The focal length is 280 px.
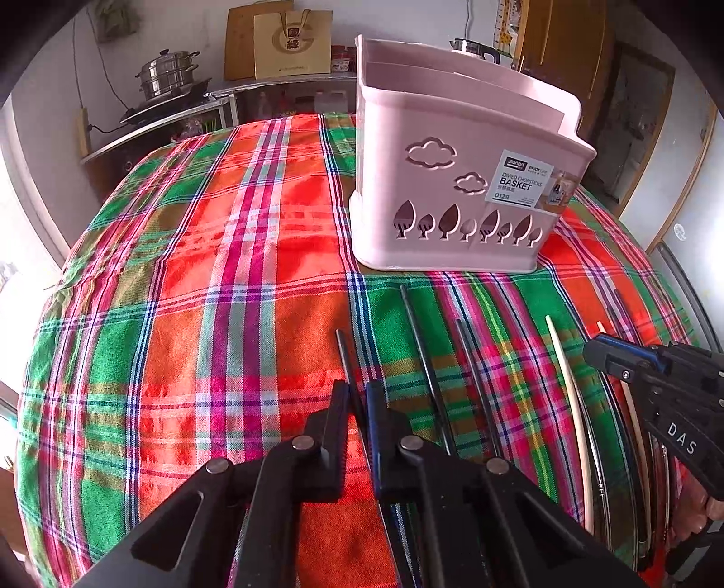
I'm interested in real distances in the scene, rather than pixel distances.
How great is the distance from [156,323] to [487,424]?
0.20 metres

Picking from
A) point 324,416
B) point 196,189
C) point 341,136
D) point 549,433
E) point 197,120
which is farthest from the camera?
point 197,120

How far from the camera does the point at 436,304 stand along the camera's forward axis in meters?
0.16

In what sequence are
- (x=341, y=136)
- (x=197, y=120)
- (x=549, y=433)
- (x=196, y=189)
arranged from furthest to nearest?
1. (x=197, y=120)
2. (x=341, y=136)
3. (x=196, y=189)
4. (x=549, y=433)

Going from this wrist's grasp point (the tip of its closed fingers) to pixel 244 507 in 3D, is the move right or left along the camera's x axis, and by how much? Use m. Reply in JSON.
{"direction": "left", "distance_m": 0.031}

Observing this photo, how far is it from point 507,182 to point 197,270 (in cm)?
20.1

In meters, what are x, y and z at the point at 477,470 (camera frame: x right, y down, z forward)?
(0.032, 0.042, 0.063)

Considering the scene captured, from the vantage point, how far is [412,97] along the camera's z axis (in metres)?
0.09

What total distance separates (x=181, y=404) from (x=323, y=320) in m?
0.09

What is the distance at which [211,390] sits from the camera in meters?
0.12

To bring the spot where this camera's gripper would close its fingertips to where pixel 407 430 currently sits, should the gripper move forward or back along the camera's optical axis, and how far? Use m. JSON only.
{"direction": "back", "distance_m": 0.047}

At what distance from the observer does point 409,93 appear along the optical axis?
0.291 feet

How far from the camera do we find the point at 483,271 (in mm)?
180

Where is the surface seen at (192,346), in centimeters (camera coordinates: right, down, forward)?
(-9.1, 1.7, 13.3)

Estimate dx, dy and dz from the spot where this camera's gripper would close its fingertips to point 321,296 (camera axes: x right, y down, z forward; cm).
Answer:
(-2.1, -4.6, 2.6)

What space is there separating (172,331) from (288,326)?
0.07 m

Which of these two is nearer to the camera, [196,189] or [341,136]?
[196,189]

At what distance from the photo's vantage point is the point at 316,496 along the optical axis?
62 millimetres

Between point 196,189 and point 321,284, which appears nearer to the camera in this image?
point 321,284

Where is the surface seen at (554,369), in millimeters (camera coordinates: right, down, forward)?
(120, 33, 139)

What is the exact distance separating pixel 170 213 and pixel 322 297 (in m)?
0.18

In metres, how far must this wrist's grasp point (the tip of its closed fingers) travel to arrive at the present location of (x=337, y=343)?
0.03

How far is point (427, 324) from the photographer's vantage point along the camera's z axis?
5.96 inches

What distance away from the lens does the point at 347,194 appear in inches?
8.61

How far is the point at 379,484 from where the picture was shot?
0.06 metres

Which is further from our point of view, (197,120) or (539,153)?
(197,120)

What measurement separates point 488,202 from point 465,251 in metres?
0.04
